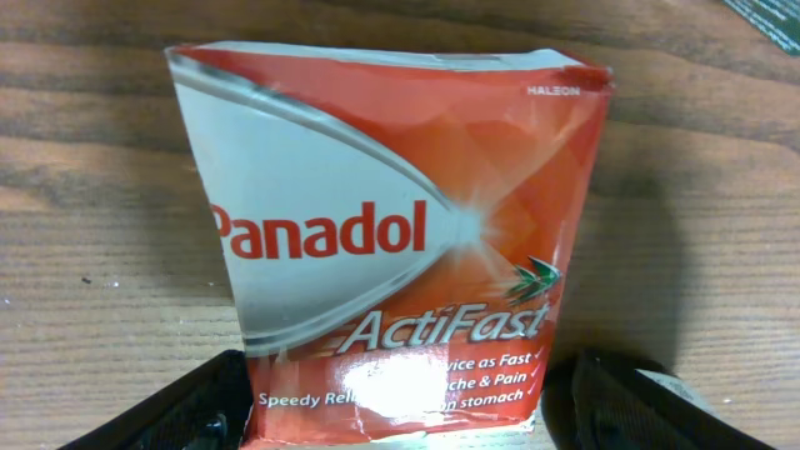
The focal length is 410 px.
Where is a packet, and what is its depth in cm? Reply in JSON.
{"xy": [395, 163], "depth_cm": 6.0}
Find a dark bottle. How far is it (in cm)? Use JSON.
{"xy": [620, 405], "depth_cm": 7.6}
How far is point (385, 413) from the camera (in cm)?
7.5
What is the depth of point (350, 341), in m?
0.069
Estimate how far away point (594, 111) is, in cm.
6.3
